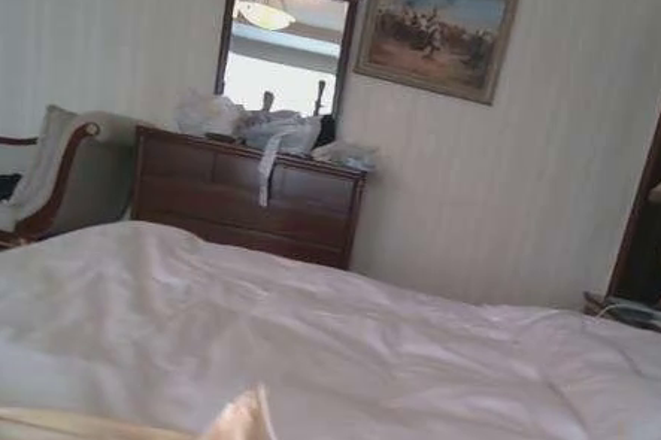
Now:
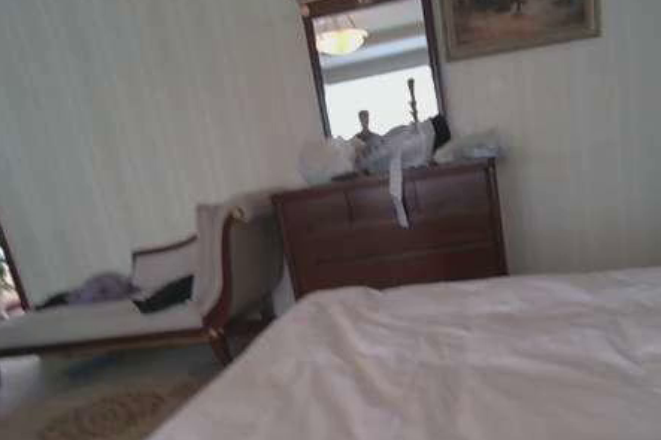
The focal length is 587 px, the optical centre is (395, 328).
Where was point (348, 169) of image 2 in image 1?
[226, 132]
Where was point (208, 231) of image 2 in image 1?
[53, 136]
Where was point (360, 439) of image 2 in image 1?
[107, 332]
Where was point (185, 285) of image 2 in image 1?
[7, 184]
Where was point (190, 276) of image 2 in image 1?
[16, 176]
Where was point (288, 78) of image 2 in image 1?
[196, 22]
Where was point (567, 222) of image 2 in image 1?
[415, 258]
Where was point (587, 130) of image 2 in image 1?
[456, 182]
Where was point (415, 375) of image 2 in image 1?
[194, 305]
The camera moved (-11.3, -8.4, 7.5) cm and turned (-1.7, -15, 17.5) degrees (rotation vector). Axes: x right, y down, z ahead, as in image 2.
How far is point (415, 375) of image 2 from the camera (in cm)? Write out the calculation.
In image 1: (194, 305)
Lens distortion: small
Without the rotation = (194, 305) rotated by (1.7, 15, -17.5) degrees = (352, 325)
Shift in x = 352 - 415 = -63 px
Pixels from centre = 352 - 395 = -43 px
Depth = (focal length * move right - pixels from centre * move ahead) / shift = (587 * (-11.3) - (-43) * 7.5) / (-63) = (-6633.1 - (-322.5)) / (-63) = -6310.6 / (-63) = 100.2 cm
